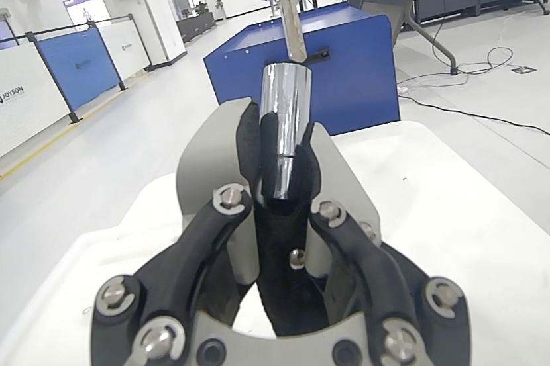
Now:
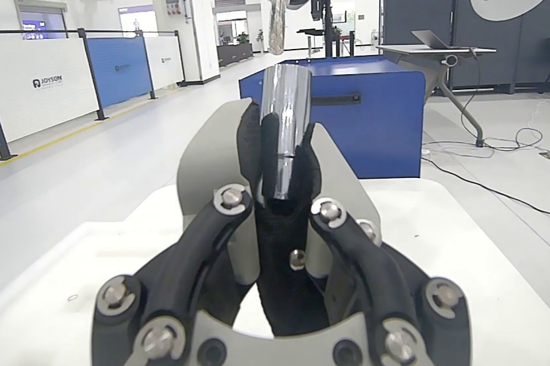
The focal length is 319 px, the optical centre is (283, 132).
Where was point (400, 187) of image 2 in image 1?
[382, 134]
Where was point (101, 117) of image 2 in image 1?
[74, 120]
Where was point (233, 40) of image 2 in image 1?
[192, 12]
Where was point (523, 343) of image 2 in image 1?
[514, 261]
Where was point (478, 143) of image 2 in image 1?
[453, 72]
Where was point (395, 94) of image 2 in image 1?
[363, 42]
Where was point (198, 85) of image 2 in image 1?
[166, 66]
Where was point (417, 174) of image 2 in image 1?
[397, 117]
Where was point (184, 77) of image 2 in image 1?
[150, 61]
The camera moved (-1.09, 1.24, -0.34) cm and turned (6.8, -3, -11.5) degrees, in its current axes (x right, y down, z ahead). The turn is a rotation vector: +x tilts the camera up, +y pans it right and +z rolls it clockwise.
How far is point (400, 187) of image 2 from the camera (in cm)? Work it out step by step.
In image 1: (382, 134)
Lens distortion: small
Corrected for the turn = (382, 134) rotated by (-6.8, 3, 11.5) degrees = (395, 194)
Shift in y = 194 - 187 = 7 px, too small to triangulate
Depth ≈ 62.7 cm
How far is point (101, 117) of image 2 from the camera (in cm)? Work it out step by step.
In image 1: (74, 120)
Lens distortion: small
Corrected for the turn = (74, 120) rotated by (-6.8, 3, 11.5) degrees = (101, 119)
Shift in y = 119 - 117 = 2 px, too small to triangulate
Depth ≈ 410.5 cm
